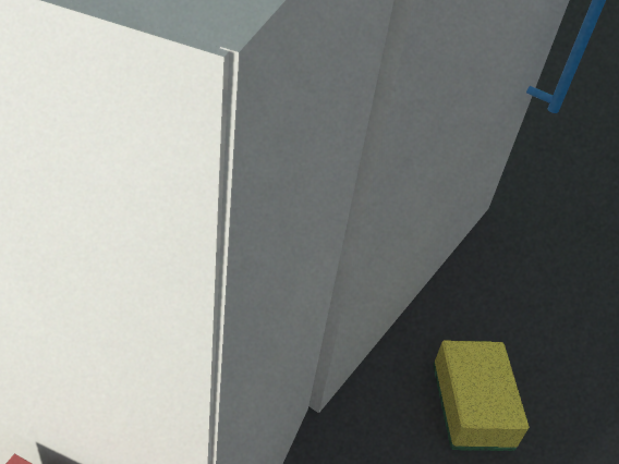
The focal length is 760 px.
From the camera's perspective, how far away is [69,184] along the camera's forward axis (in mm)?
273

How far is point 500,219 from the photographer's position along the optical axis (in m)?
0.910

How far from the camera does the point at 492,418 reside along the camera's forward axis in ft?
2.187

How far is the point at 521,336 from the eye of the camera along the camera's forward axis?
31.04 inches

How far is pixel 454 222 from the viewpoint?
0.788 metres

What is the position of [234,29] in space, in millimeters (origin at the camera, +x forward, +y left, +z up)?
(221, 22, 59)

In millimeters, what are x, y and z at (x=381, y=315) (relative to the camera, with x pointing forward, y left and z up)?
(713, -67, -78)

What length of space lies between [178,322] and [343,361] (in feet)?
1.268

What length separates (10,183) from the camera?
0.286 metres

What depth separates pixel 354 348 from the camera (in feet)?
2.247

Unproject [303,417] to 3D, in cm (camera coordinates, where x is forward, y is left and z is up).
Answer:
(68.7, 0.6, -16.7)

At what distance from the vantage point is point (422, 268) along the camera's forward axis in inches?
30.03

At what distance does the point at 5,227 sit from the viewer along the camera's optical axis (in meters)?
0.307
